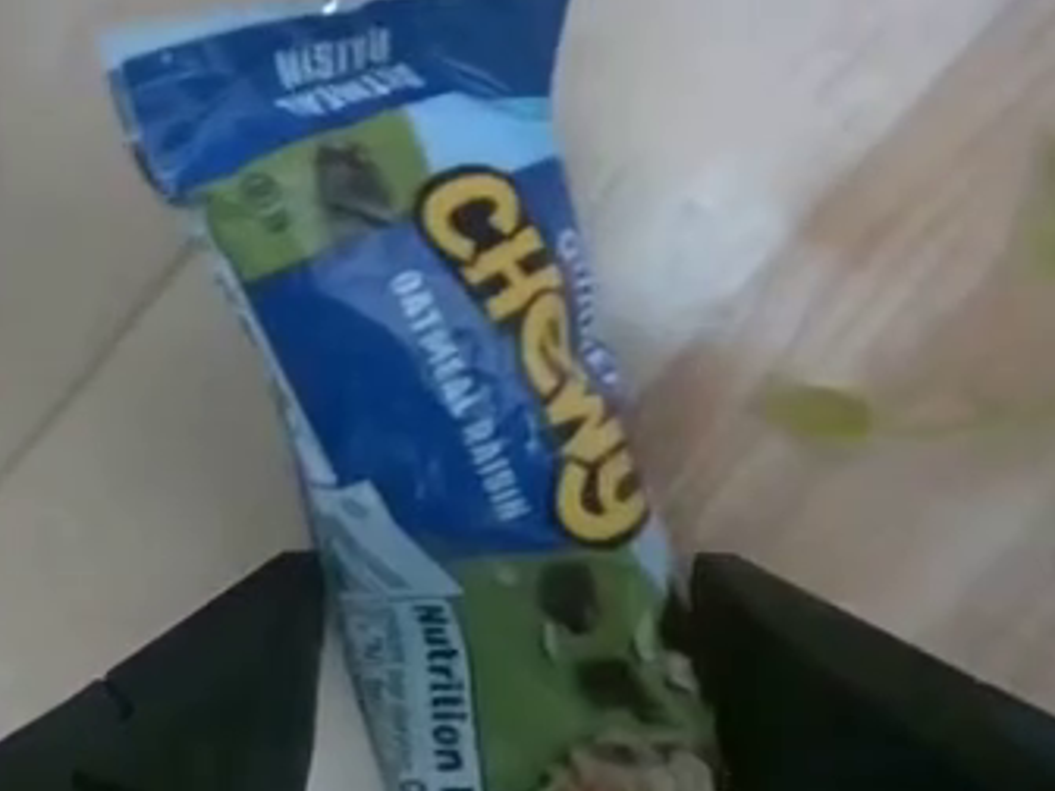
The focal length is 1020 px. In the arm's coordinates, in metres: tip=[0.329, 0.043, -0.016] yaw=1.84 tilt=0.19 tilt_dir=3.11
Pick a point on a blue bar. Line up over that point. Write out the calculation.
Blue bar: at (472, 475)
Going straight down, the gripper lands at: (509, 588)
Error right in the image ≈ -0.007 m
Error up in the image ≈ 0.017 m
Image right, in the arm's axes = (cos(yaw), sin(yaw)) = (cos(1.84), sin(1.84)) = (-0.266, 0.964)
Image up, in the arm's axes = (-sin(yaw), cos(yaw)) = (-0.964, -0.266)
Move = error right × image right + error up × image up = -0.007 × (-0.266, 0.964) + 0.017 × (-0.964, -0.266) = (-0.015, -0.011) m
Target = tip + move = (0.329, 0.043) + (-0.015, -0.011) = (0.314, 0.032) m
Distance to move = √((-0.015)² + (-0.011)²) = 0.019 m
Lined up to begin with (within 0.02 m)? 0.019 < 0.02, so yes
